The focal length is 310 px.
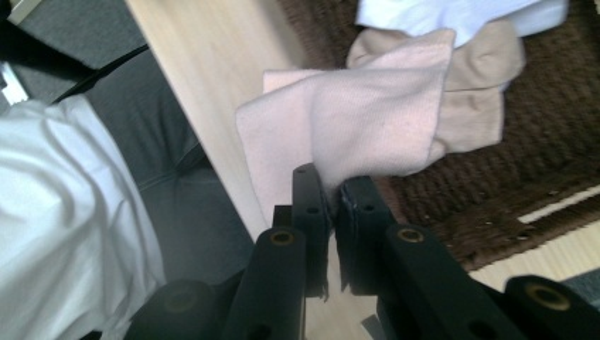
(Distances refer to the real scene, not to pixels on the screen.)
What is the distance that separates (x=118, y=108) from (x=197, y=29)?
7.83 inches

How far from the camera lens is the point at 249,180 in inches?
14.88

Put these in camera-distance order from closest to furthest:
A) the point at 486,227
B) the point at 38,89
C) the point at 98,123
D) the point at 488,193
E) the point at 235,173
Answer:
the point at 486,227
the point at 488,193
the point at 235,173
the point at 98,123
the point at 38,89

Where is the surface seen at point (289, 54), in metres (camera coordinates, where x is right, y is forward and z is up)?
(-0.012, 0.350, 0.131)

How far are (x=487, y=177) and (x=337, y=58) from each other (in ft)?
0.671

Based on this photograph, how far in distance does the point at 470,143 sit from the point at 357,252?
261 millimetres

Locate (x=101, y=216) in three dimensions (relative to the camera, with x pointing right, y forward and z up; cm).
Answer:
(-28.2, 43.4, -6.6)

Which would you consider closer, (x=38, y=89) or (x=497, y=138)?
(x=497, y=138)

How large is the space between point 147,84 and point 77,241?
240 mm

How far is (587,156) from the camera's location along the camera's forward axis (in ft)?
0.983

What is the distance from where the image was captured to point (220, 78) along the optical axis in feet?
1.204

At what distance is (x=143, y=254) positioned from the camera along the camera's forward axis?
47.3 cm

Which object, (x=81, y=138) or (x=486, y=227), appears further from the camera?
(x=81, y=138)

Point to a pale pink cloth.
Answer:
(354, 121)

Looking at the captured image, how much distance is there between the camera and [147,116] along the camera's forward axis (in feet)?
1.536

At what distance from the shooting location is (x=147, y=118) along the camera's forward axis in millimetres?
469

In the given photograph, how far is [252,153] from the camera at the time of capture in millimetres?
152

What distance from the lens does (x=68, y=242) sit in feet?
1.280
